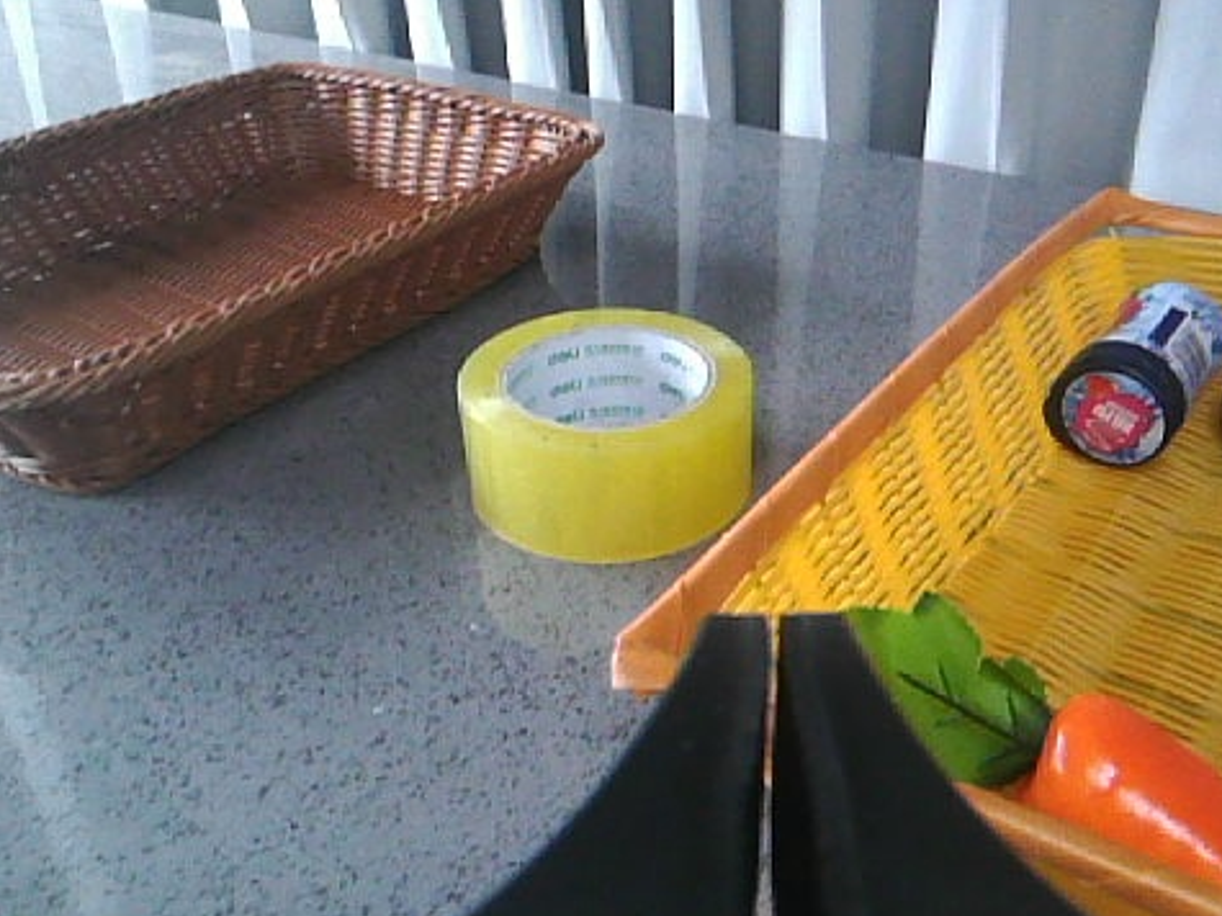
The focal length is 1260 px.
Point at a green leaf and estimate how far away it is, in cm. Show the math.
Pixel: (976, 708)
Edge pixels: (913, 609), (1023, 773)
Span in pixels = sqrt((1023 - 913)^2 + (773 - 609)^2) = 197 px
Actual span ≈ 5.2 cm
Depth = focal length * actual span / span in pixels = 1260 * 5.2 / 197 = 33.3 cm
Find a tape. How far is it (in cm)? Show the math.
Pixel: (611, 433)
Edge pixels: (464, 436), (749, 436)
Span in pixels = 749 - 464 = 285 px
Actual span ≈ 10.6 cm
Depth = focal length * actual span / span in pixels = 1260 * 10.6 / 285 = 46.9 cm
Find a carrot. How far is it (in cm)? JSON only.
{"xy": [1115, 773], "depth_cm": 30.7}
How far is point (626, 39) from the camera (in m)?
0.94
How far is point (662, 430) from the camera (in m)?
0.45
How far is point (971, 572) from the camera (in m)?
0.44
